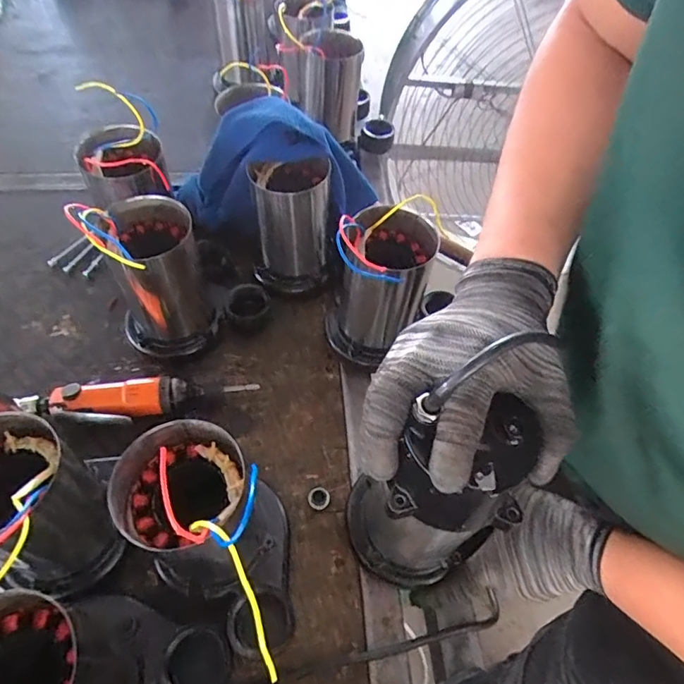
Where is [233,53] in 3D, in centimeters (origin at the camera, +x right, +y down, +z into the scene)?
(-18.0, -47.8, 82.2)

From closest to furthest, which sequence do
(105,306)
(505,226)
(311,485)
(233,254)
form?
(505,226)
(311,485)
(105,306)
(233,254)

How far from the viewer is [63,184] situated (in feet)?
2.580

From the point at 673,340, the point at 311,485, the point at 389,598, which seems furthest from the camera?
the point at 311,485

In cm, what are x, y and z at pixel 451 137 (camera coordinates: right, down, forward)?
(25.2, -47.1, 114.1)

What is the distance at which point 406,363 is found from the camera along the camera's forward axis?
309 millimetres

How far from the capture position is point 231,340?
0.603 metres

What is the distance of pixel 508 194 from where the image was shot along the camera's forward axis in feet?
1.262

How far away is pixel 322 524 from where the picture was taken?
501 millimetres

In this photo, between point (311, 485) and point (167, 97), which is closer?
point (311, 485)

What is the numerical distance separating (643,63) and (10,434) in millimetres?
490

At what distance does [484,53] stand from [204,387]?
34.79 inches

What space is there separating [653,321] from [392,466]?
170 millimetres

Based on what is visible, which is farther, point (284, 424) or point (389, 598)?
point (284, 424)

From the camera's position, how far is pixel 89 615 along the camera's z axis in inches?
16.15

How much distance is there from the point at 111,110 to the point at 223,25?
0.305 m

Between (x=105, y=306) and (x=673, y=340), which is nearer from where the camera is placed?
(x=673, y=340)

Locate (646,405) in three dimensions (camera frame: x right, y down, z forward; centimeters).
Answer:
(18.0, 3.7, 29.3)

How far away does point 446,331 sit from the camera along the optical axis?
1.021 ft

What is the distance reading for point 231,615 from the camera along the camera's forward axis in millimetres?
422

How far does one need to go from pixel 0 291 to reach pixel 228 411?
36.4 centimetres

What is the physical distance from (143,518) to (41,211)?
585 mm

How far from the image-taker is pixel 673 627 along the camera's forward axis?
334 mm
